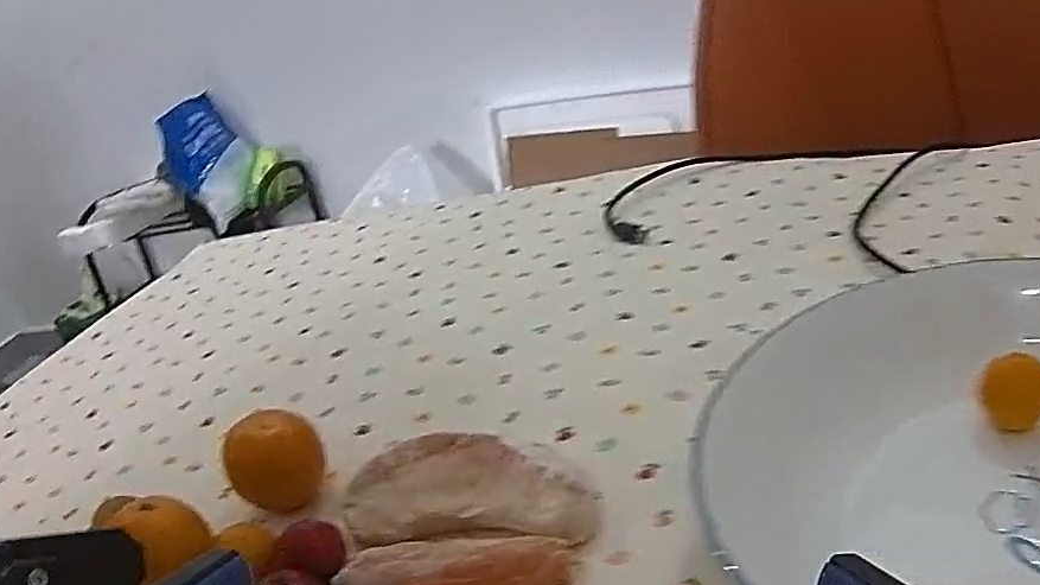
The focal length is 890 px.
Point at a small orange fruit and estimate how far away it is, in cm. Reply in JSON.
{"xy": [270, 453], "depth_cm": 30.6}
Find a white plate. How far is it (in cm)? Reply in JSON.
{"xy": [844, 438], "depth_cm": 26.4}
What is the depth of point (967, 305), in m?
0.285
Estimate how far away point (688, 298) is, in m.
0.401
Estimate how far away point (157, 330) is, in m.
0.523
